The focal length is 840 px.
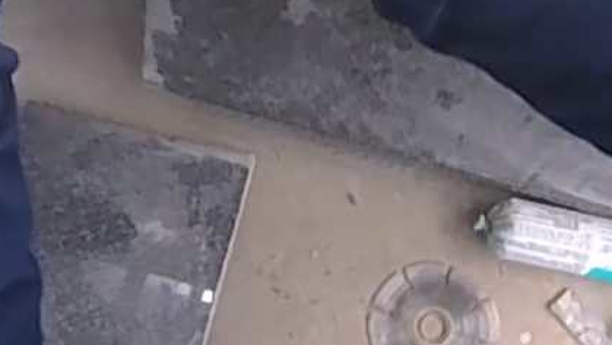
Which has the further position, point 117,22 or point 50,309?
point 117,22

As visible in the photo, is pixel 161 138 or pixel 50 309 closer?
pixel 50 309

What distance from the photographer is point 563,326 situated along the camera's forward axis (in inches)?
27.79

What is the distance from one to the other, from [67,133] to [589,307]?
0.462 m

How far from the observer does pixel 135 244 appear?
0.658 meters

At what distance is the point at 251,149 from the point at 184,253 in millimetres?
120

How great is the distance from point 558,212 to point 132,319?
1.147 feet

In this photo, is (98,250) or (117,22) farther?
(117,22)

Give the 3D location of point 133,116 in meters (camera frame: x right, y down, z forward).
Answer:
(-0.152, -0.050, 0.728)

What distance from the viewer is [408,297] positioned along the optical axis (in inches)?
27.42

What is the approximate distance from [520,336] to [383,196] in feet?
0.530

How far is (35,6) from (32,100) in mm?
92

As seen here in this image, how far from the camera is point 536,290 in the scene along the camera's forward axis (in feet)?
2.354

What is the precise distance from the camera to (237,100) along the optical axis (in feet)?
2.224

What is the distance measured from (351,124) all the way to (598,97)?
1.317ft

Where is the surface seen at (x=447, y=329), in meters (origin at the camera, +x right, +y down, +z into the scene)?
(0.118, 0.132, 0.708)

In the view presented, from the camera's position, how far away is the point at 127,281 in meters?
0.643

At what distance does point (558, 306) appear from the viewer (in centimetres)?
71.1

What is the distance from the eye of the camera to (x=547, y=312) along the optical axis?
71.1 centimetres

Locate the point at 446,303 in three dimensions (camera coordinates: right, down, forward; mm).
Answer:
(118, 110, 713)

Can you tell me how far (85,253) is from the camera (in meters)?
0.650
